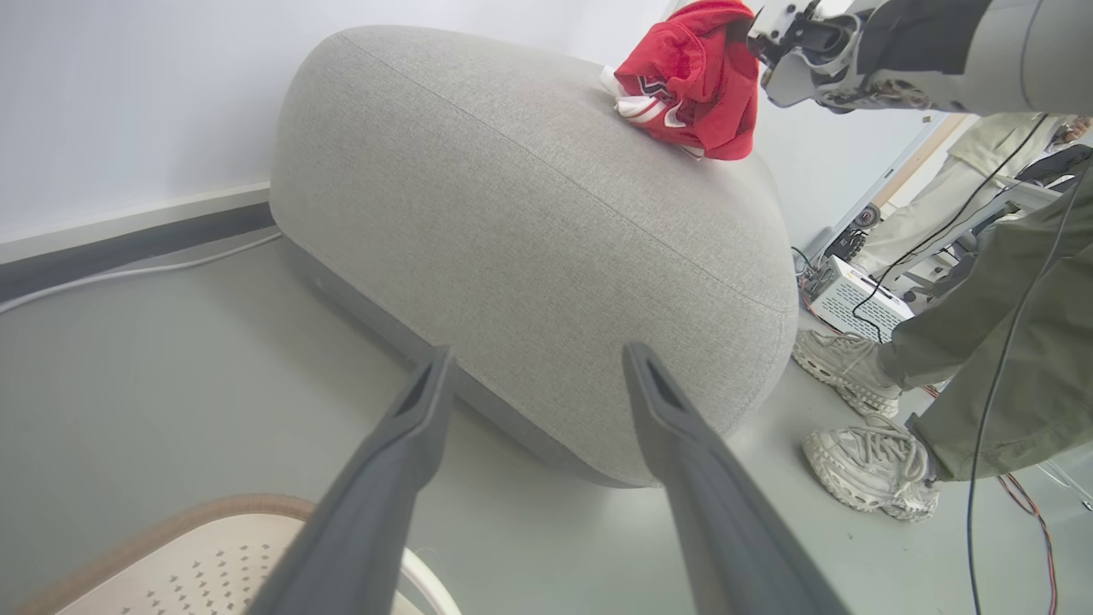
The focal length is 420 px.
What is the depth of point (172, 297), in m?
0.478
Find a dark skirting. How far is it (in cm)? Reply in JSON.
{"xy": [129, 248], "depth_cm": 47.2}
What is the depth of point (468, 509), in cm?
45.9
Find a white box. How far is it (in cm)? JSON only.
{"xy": [854, 295], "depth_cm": 126.7}
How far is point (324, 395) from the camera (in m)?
0.481
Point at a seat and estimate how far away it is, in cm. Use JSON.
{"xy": [529, 214], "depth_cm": 34.5}
